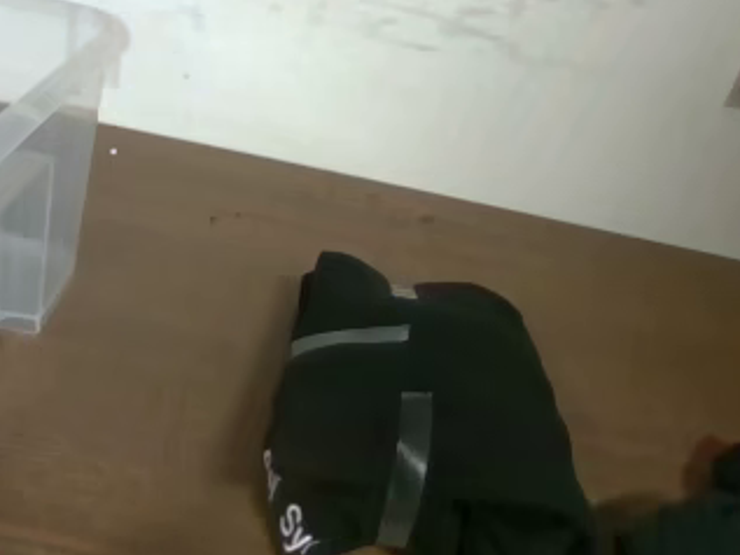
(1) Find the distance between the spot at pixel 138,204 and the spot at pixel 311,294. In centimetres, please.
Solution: Around 17.3 centimetres, point to point.
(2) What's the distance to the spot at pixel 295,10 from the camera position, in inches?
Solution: Roughly 21.8 inches.
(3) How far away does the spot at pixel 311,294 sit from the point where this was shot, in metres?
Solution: I'd estimate 0.393 metres.
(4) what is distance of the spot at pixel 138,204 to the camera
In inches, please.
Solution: Its depth is about 19.7 inches.
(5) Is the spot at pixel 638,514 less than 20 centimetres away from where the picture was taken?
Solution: No.
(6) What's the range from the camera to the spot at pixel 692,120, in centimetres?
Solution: 60.8 centimetres or so.
